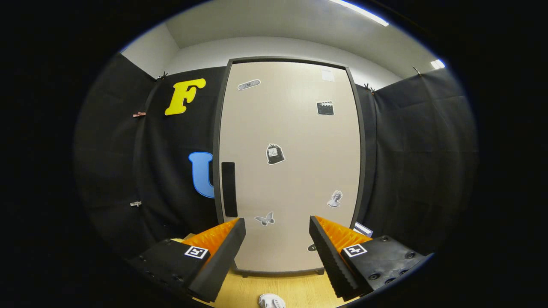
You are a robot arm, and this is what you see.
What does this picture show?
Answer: A fisheye view from a gripper shows a pale, dark-framed panel like a cabinet door with several stickers on it, set among black fabric.
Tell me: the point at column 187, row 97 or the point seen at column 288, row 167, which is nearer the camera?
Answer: the point seen at column 288, row 167
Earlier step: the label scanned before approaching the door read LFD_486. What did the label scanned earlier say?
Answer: LFD_486
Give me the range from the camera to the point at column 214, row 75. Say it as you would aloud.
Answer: twenty-eight inches
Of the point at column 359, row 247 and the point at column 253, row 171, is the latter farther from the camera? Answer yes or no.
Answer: yes
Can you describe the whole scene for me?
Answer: A pale panel with a dark frame and a few scattered stickers stands in the middle, with black fabric hanging on both sides. A yellow letter F and a blue curved shape are on the fabric to the left. Two black gripper fingers with orange parts and square markers reach in from the bottom, above a light wood-coloured surface.
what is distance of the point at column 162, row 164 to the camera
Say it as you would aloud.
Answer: twenty-six inches
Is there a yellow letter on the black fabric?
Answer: Yes, there is a yellow letter F on it.
